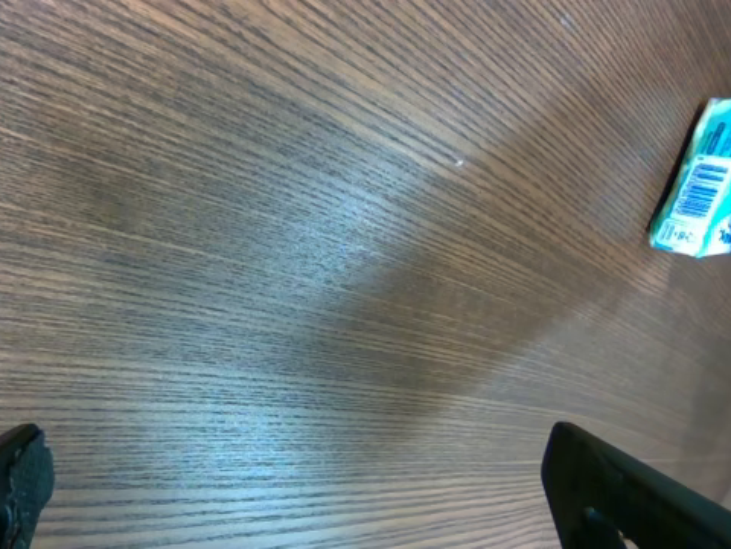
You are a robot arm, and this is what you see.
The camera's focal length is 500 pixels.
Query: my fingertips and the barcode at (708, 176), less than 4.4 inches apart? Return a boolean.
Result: False
